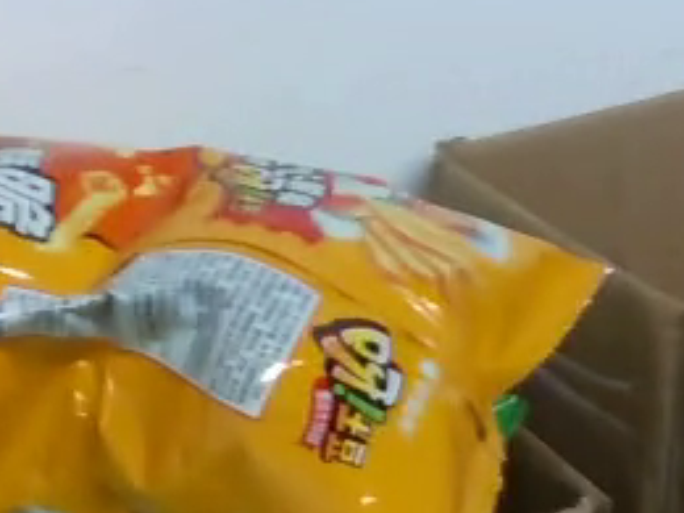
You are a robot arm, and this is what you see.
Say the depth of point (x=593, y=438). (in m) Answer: Maybe 0.56 m.
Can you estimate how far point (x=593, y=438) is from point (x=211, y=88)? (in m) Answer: Straight line: 0.20 m.
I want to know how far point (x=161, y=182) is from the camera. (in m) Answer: Close to 0.50 m.
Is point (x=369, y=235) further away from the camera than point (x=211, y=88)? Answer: no
